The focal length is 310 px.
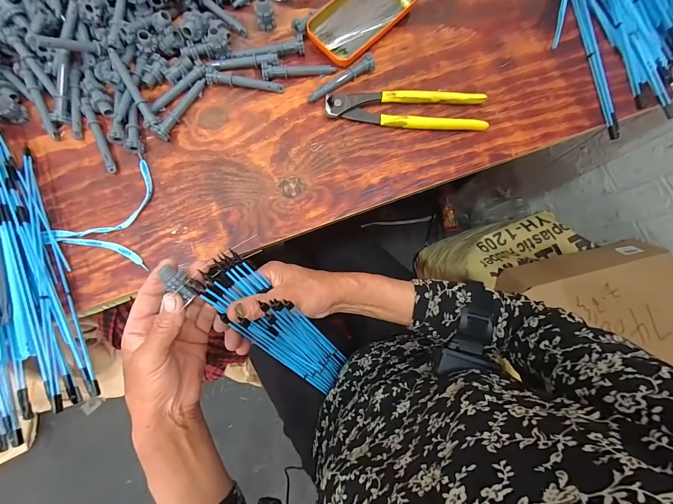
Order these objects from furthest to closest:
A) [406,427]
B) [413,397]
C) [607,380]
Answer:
[413,397]
[406,427]
[607,380]

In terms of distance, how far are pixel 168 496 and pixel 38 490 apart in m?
1.31

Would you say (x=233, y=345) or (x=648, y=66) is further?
(x=648, y=66)

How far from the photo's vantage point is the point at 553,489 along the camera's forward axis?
0.546 ft

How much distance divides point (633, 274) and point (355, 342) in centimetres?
58.0

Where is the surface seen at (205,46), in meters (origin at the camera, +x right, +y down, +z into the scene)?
(-0.168, -0.263, 0.394)

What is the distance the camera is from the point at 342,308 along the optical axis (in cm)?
35.9

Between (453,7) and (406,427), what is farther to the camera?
(453,7)

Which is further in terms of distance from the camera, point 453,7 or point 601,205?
point 601,205

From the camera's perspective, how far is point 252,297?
315 millimetres

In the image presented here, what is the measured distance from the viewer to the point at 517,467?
18.4 cm

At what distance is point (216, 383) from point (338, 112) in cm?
102.1

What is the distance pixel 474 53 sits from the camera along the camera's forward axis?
0.42m

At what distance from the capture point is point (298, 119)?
1.311ft

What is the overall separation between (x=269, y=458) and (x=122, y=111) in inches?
41.90

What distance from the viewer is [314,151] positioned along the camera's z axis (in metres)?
0.39

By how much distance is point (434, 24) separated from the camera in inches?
16.89

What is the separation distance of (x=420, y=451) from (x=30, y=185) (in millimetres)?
518

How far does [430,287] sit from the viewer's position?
0.35m

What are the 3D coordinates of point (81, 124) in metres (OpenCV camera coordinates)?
(-0.325, -0.163, 0.393)

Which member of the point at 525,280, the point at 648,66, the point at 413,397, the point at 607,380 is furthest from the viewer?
the point at 525,280

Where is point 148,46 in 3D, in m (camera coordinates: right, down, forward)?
(-0.236, -0.259, 0.387)

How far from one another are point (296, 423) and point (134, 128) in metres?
0.52
